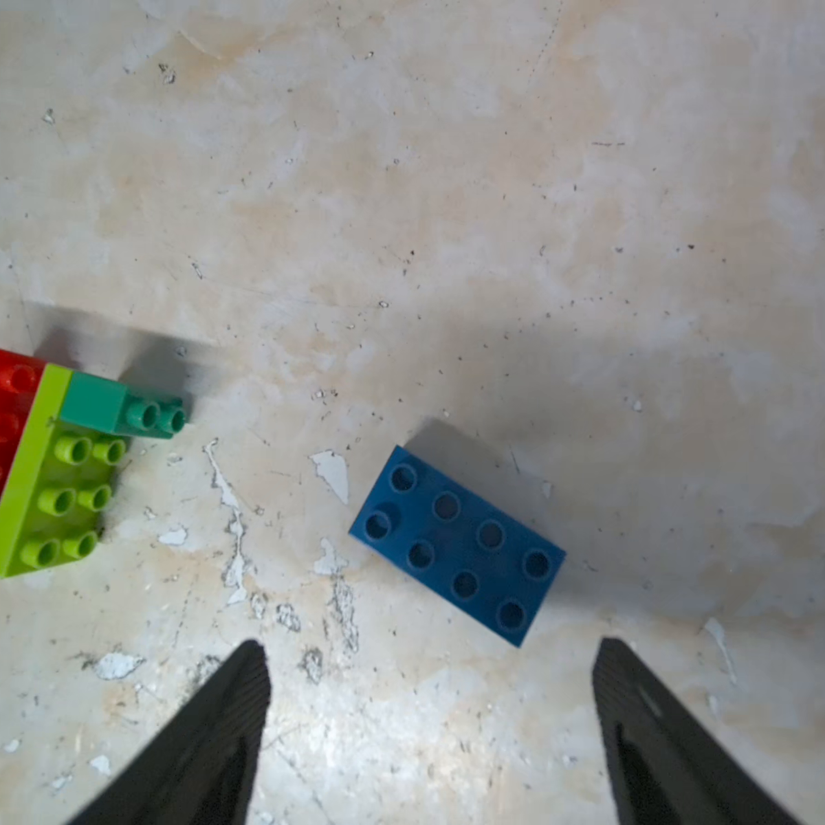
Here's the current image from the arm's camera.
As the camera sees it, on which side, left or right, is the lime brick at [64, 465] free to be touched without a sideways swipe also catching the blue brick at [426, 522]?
left
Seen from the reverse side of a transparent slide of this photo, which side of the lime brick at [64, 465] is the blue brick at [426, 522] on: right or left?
left
